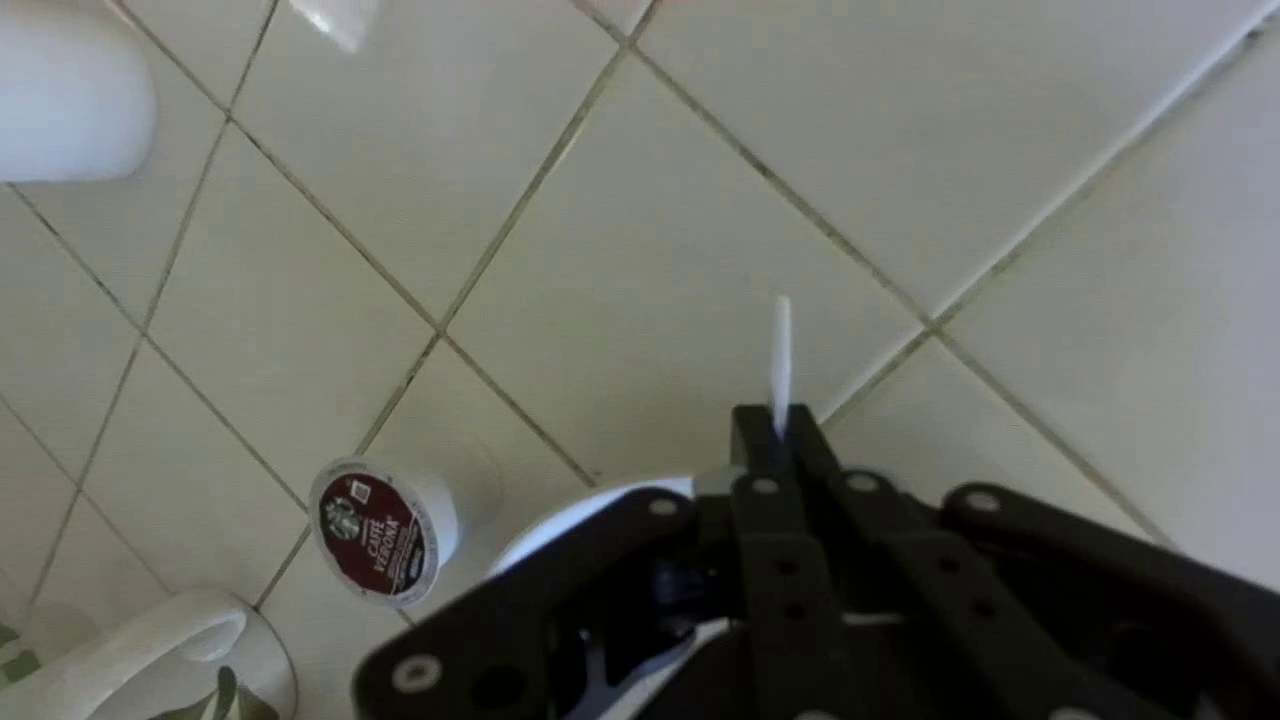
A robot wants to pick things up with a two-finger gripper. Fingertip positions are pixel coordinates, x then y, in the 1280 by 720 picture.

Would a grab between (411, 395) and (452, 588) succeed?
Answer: Yes

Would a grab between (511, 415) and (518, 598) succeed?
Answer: No

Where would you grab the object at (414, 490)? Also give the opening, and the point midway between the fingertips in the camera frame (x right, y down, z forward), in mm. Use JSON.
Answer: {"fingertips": [[375, 405], [489, 583]], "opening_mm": 73, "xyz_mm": [-74, 45, 255]}

